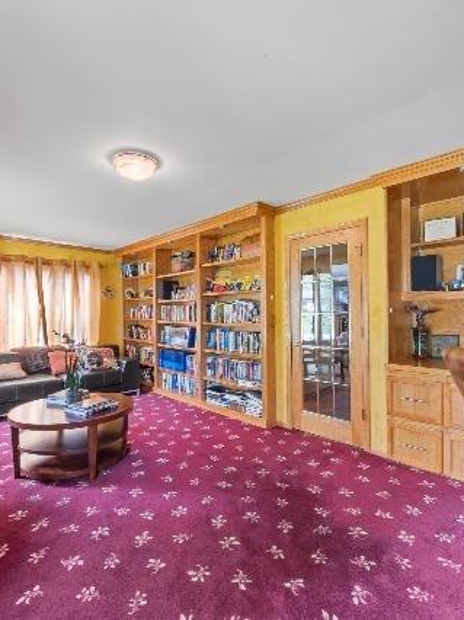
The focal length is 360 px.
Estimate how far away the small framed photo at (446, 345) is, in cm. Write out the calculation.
Opposite edges: (430, 344), (459, 344)
Actual size ≈ 24.4 cm
Apparent size = 459 - 430 = 29 px
Depth = focal length · actual size / apparent size = 360 · 24.4 / 29 = 302.9 cm
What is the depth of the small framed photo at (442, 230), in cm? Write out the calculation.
Opposite edges: (422, 231), (457, 227)
Actual size ≈ 27.2 cm
Apparent size = √((457 - 422)² + (231 - 227)²) = 35 px
Depth = focal length · actual size / apparent size = 360 · 27.2 / 35 = 279.8 cm
